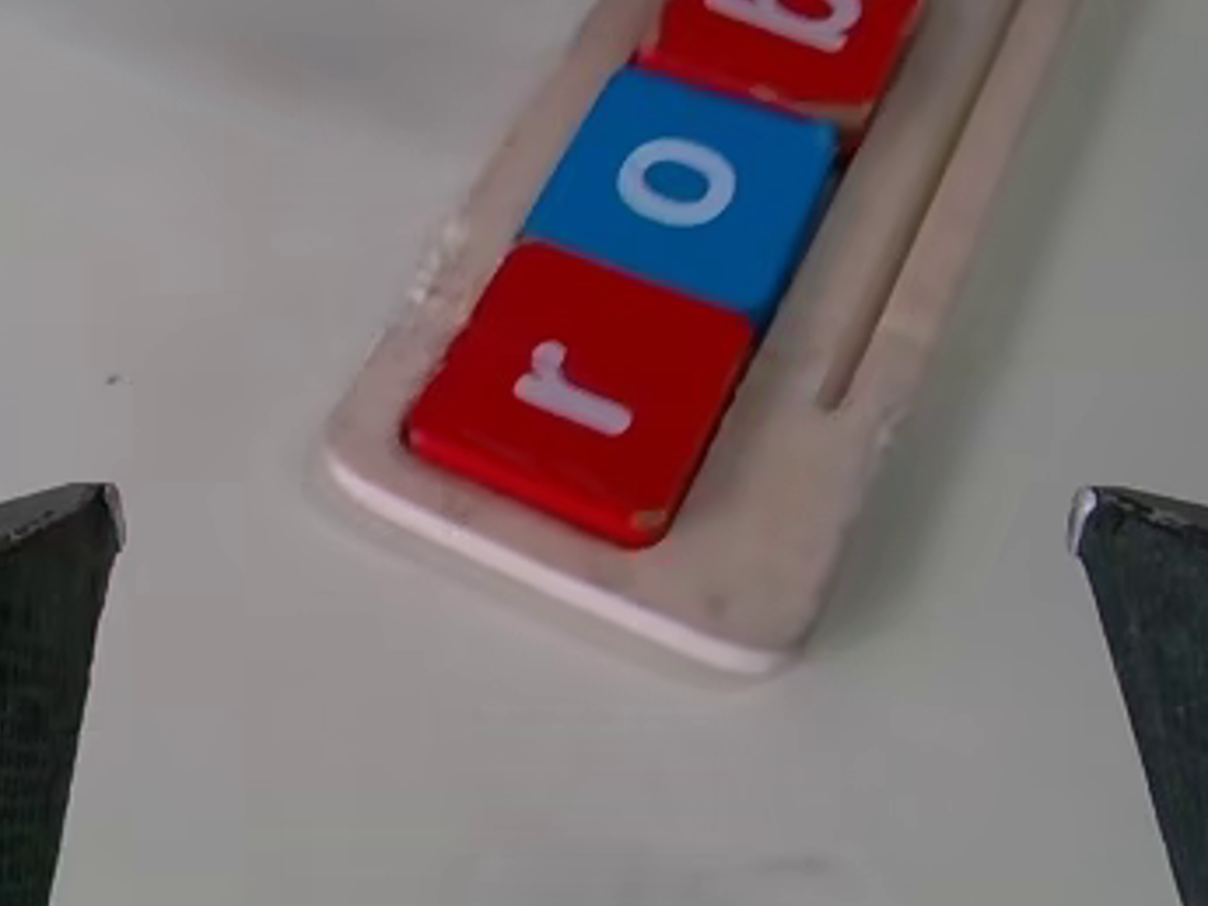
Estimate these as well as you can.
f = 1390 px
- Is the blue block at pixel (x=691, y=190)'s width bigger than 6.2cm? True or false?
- False
